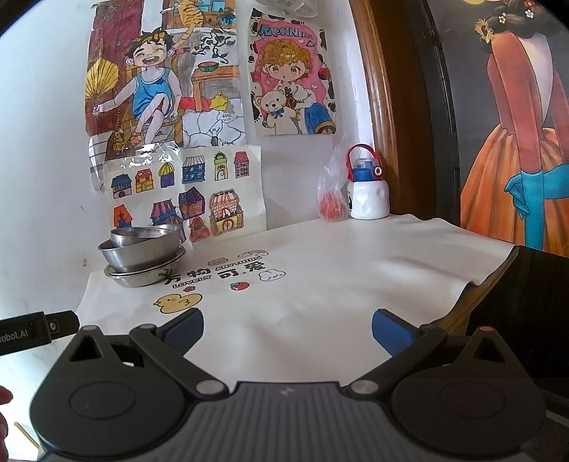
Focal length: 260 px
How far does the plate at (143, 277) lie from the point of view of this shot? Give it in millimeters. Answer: 388 millimeters
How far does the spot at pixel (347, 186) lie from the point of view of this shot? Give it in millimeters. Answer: 642 millimeters
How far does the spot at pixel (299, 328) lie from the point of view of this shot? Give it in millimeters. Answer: 265 millimeters
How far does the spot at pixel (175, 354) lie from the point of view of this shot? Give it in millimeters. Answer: 68 millimeters
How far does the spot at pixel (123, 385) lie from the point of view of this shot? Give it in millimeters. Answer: 48 millimeters
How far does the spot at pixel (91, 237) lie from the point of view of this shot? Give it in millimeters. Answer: 463 millimeters
